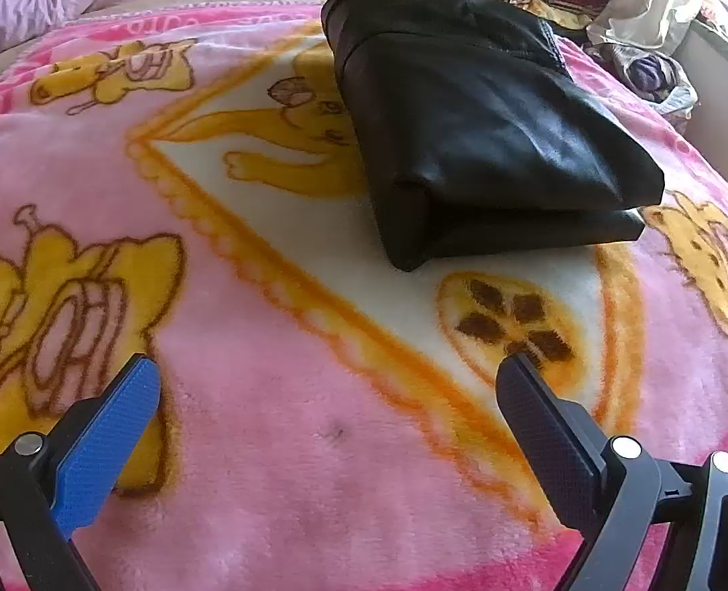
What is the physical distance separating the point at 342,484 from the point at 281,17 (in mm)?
635

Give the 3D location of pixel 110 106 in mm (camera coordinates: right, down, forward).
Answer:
(-249, -181, 319)

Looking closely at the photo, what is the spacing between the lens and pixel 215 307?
204 millimetres

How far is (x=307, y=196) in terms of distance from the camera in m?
0.271

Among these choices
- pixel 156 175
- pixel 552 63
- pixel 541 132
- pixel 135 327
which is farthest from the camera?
pixel 552 63

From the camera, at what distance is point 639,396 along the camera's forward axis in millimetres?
209

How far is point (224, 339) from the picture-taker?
0.630 feet

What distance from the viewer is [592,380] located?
0.688 feet

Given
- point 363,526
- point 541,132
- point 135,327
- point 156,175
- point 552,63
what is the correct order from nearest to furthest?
1. point 363,526
2. point 135,327
3. point 541,132
4. point 156,175
5. point 552,63

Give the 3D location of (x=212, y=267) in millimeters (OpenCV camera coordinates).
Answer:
(-84, -15, 221)

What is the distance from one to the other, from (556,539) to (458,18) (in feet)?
1.235

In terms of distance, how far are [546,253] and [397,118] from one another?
0.143 metres

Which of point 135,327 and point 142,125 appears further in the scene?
point 142,125

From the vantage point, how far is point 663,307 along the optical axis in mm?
253

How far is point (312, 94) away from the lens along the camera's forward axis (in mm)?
366

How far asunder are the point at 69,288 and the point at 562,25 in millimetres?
1922

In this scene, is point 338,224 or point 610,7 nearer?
point 338,224

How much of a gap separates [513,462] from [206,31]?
1.958ft

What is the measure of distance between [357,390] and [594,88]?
0.662 m

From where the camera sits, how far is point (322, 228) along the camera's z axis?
0.833 feet

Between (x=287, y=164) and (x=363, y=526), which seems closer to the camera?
(x=363, y=526)

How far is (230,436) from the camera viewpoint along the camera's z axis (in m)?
0.161

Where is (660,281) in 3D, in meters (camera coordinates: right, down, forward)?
(0.239, -0.003, 0.269)
